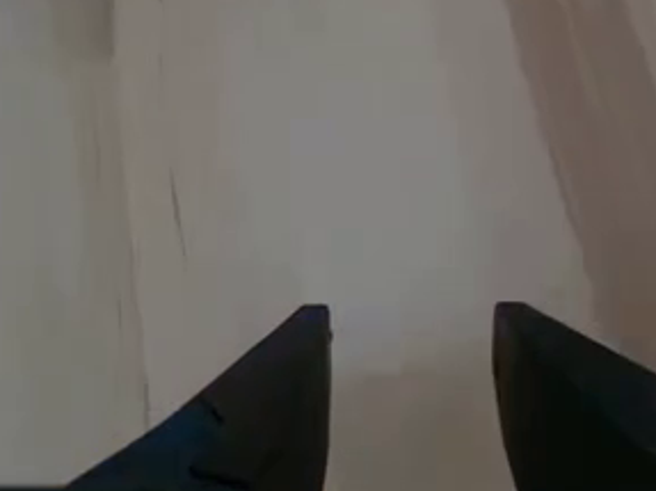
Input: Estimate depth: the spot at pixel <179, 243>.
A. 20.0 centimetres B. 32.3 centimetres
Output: A
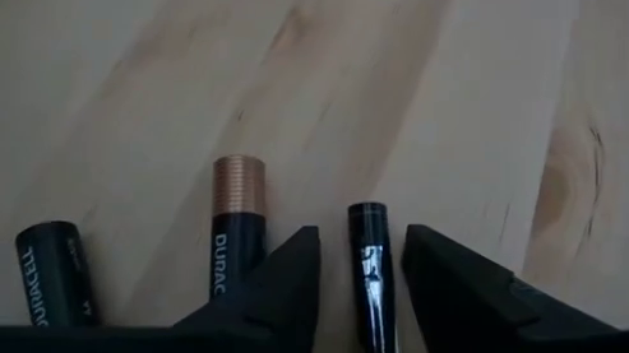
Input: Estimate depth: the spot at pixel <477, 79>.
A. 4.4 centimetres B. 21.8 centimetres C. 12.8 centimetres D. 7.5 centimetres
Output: C
